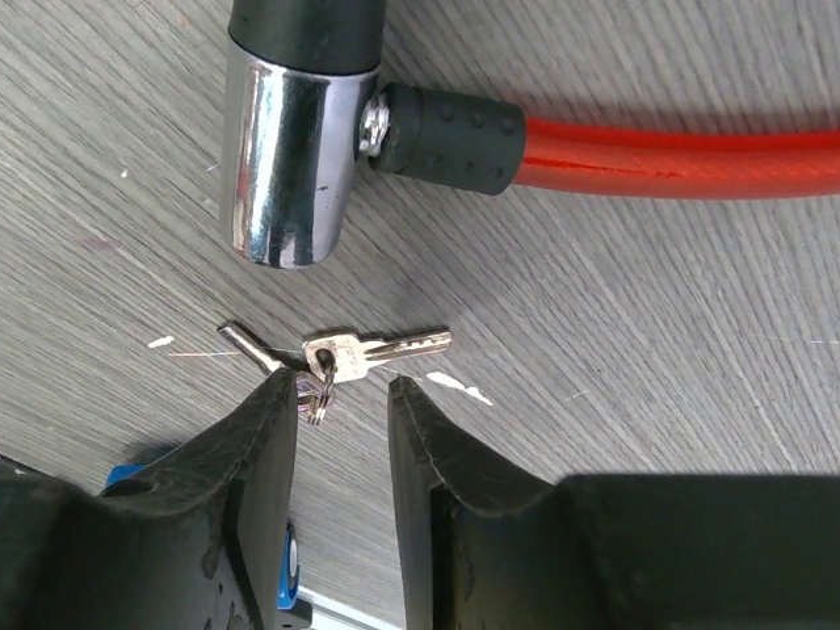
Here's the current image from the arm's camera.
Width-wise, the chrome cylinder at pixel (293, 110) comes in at 0.9 inches.
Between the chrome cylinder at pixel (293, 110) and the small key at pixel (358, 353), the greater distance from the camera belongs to the small key.
